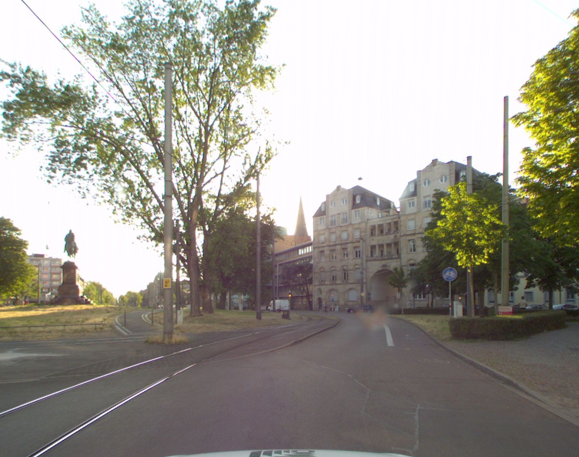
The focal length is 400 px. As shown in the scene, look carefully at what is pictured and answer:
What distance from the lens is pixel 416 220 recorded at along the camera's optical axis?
71.8 meters

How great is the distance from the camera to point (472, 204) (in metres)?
19.0

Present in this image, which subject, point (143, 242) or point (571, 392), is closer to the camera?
point (571, 392)

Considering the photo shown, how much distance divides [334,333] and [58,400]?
16.6 meters

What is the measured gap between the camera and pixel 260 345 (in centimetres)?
1499

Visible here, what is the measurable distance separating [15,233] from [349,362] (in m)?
76.9

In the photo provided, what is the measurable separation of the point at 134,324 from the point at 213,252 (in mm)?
12112

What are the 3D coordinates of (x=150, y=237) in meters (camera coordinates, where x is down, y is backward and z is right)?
(0.84, -33.51, -11.68)

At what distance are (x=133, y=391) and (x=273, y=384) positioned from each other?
2.63 m

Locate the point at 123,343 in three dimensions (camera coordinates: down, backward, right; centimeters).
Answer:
(472, -1589, -692)

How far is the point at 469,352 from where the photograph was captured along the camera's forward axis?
41.1 feet

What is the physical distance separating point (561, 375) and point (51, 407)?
10.0m

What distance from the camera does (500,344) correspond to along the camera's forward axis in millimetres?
14717

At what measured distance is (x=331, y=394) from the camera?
661 cm

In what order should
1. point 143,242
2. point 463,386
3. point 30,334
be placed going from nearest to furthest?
point 463,386 < point 30,334 < point 143,242

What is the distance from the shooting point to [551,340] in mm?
15508

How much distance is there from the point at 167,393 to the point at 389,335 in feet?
51.3

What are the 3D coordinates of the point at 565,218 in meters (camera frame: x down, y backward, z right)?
(-0.19, -12.24, 8.03)

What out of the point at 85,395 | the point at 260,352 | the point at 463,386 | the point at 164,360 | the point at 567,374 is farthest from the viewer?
the point at 260,352

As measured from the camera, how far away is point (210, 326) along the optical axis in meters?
23.9

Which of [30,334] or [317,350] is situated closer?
[317,350]

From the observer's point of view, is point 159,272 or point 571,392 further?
point 159,272

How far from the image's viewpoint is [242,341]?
16707mm
